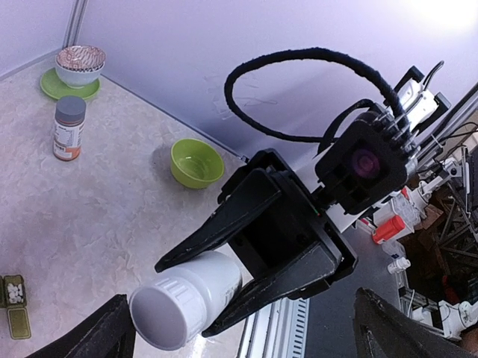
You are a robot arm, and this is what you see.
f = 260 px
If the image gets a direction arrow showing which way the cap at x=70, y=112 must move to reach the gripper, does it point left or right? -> right
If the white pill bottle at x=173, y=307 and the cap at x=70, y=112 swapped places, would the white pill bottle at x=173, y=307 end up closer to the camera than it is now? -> no
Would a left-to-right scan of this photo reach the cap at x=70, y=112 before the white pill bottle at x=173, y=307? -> yes
